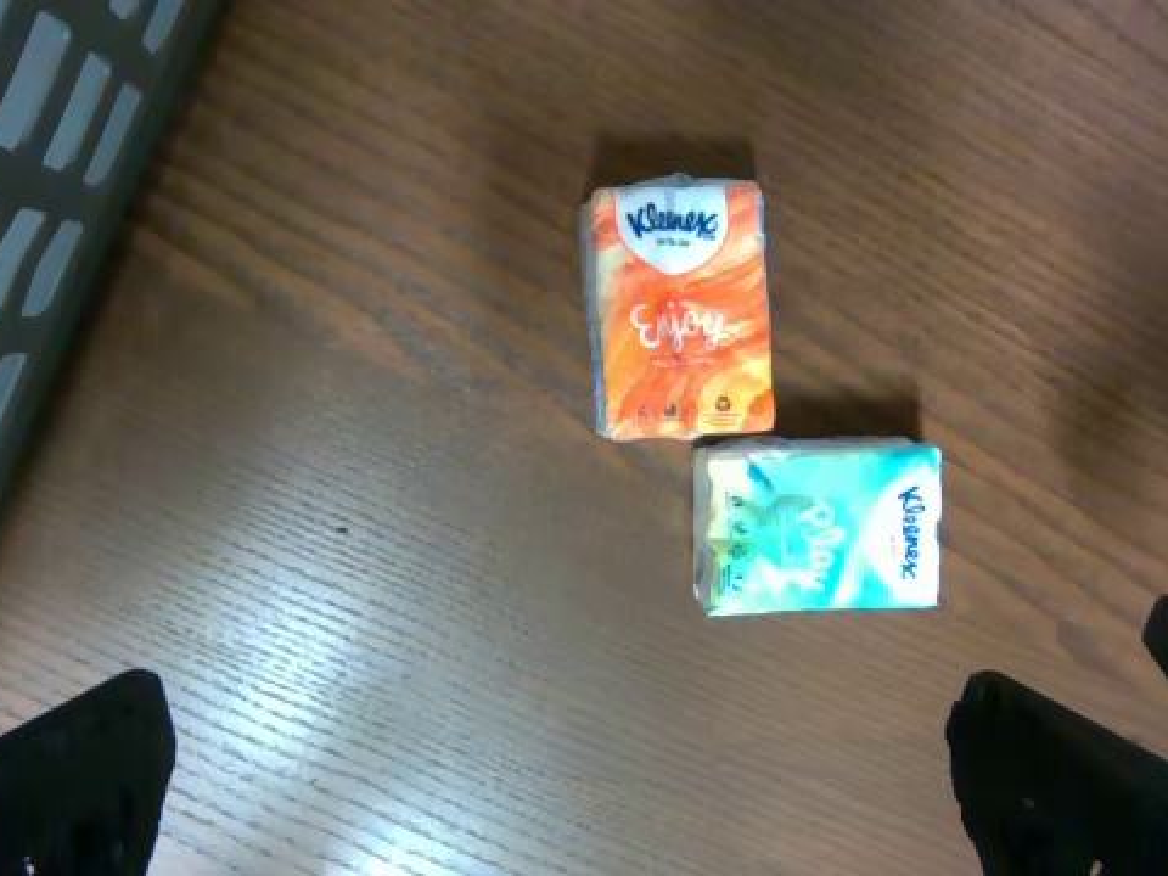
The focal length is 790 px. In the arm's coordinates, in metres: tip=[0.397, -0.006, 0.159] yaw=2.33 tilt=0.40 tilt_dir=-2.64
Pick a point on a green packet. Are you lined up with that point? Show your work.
Green packet: at (816, 509)
Going straight down, the gripper lands at: (496, 508)
Error right in the image ~ 0.094 m
Error up in the image ~ 0.005 m
Image right, in the arm's axes = (cos(yaw), sin(yaw)) = (cos(2.33), sin(2.33)) = (-0.688, 0.725)
Image up, in the arm's axes = (-sin(yaw), cos(yaw)) = (-0.725, -0.688)
Move = error right * image right + error up * image up = 0.094 * (-0.688, 0.725) + 0.005 * (-0.725, -0.688) = (-0.068, 0.065) m
Target = tip + move = (0.397, -0.006) + (-0.068, 0.065) = (0.329, 0.059) m
Length of the move = sqrt((-0.068)**2 + 0.065**2) = 0.094 m
Lined up (within 0.02 m)? 0.094 >= 0.02, so no
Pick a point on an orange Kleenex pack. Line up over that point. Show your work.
Orange Kleenex pack: at (675, 227)
Going straight down, the gripper lands at: (496, 508)
Error right in the image ~ 0.049 m
Error up in the image ~ 0.087 m
Image right, in the arm's axes = (cos(yaw), sin(yaw)) = (cos(2.33), sin(2.33)) = (-0.688, 0.725)
Image up, in the arm's axes = (-sin(yaw), cos(yaw)) = (-0.725, -0.688)
Move = error right * image right + error up * image up = 0.049 * (-0.688, 0.725) + 0.087 * (-0.725, -0.688) = (-0.097, -0.024) m
Target = tip + move = (0.397, -0.006) + (-0.097, -0.024) = (0.300, -0.030) m
Length of the move = sqrt((-0.097)**2 + (-0.024)**2) = 0.100 m
Lined up before the move (within 0.02 m)? 0.100 >= 0.02, so no
